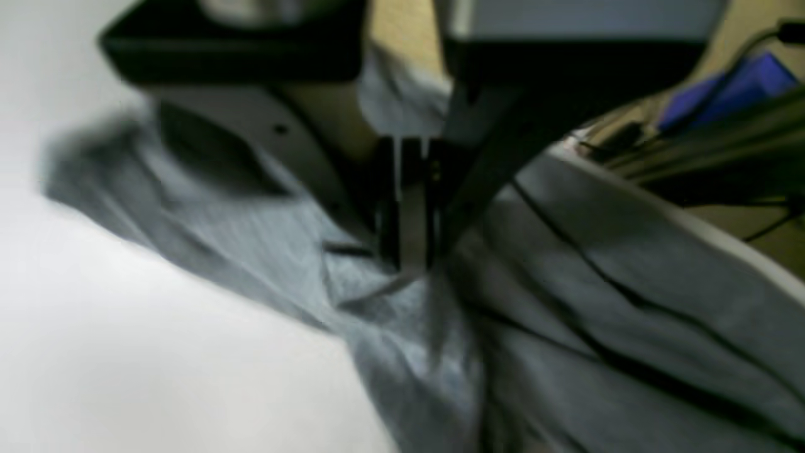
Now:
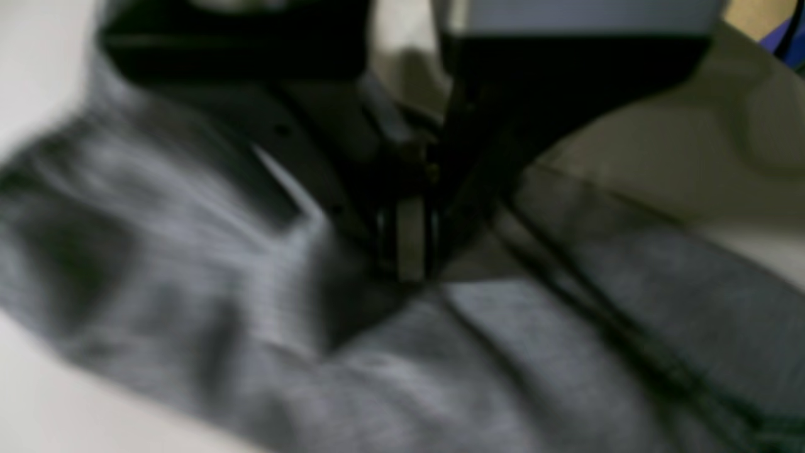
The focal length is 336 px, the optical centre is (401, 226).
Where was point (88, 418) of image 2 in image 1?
out of view
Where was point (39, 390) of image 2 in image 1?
out of view
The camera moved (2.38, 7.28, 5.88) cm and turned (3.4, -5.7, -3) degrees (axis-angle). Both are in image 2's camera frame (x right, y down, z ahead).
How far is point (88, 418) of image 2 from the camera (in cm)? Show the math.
In image 1: out of view, so can't triangulate
Depth: about 14.8 cm
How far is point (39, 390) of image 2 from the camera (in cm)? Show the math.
In image 1: out of view, so can't triangulate
Depth: about 15.2 cm
